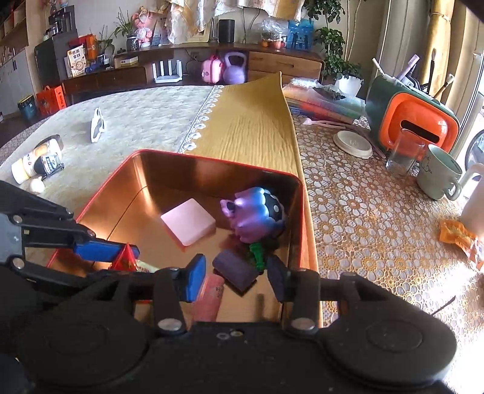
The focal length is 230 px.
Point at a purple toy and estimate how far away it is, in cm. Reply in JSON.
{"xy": [256, 215], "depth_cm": 18.1}
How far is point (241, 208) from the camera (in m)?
0.19
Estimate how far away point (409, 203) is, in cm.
28.1
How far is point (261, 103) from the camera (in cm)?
46.0
